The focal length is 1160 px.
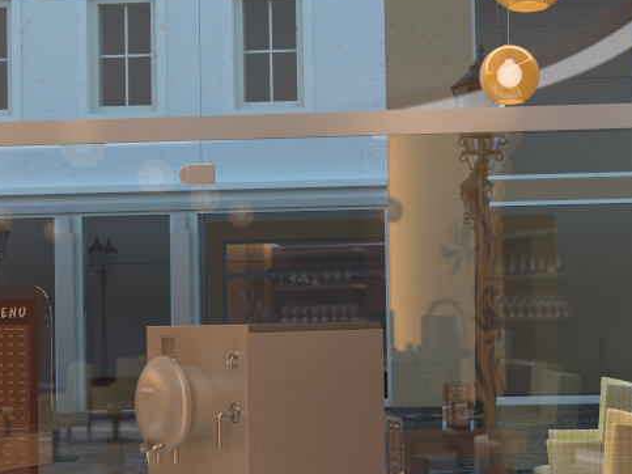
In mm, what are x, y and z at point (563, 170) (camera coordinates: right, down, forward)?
(1427, -382, 6626)

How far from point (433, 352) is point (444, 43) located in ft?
5.90

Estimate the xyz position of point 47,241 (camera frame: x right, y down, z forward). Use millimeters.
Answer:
(-1574, 30, 7001)

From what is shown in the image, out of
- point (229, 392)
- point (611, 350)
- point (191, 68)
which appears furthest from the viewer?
point (191, 68)

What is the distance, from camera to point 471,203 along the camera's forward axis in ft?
21.9

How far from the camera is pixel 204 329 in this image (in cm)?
168

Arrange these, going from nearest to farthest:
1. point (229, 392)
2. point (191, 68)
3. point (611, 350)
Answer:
1. point (229, 392)
2. point (611, 350)
3. point (191, 68)

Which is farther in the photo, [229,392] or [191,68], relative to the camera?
[191,68]

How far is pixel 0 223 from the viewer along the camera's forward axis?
23.1ft

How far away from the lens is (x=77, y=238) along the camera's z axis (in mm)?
6979

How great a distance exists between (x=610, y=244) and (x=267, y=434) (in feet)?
17.3

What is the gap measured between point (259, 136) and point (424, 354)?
1593mm

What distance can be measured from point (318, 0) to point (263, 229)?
1383 millimetres

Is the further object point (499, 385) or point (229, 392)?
point (499, 385)

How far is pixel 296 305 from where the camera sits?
678cm

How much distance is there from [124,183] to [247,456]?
5510mm

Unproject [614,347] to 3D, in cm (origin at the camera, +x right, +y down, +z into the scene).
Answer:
(171, 63, 652)

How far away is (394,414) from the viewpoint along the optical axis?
6664 millimetres

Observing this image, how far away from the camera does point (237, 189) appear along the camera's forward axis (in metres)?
6.87

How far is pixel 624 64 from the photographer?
21.7 feet

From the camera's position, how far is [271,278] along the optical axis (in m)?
6.81

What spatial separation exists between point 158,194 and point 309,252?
954 mm

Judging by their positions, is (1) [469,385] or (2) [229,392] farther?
(1) [469,385]
